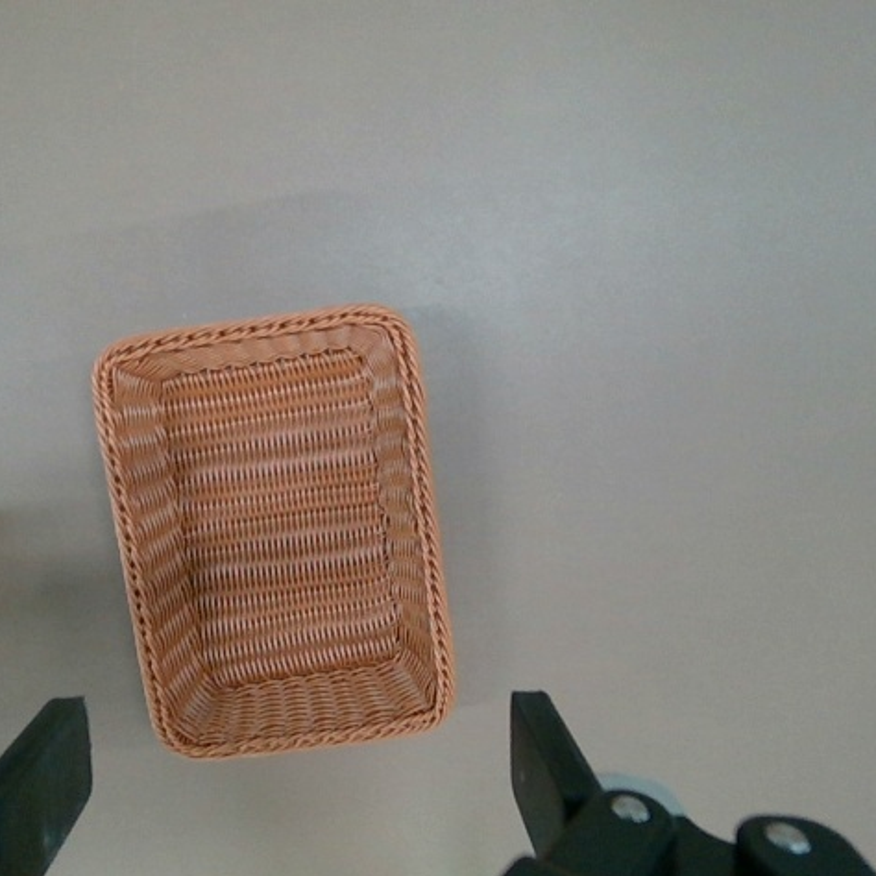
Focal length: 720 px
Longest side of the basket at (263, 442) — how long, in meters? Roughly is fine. Roughly 0.34 m
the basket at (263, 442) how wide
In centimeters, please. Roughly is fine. Roughly 24 cm
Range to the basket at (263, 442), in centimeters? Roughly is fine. Roughly 59 cm
